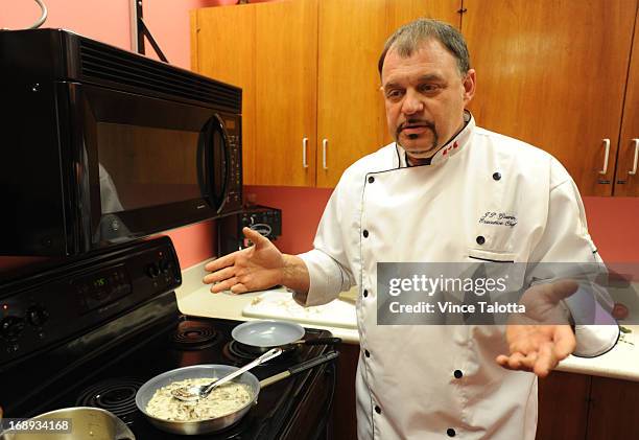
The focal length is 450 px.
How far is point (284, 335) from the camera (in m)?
1.344
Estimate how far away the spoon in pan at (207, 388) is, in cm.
98.3
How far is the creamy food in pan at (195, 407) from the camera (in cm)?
93.3
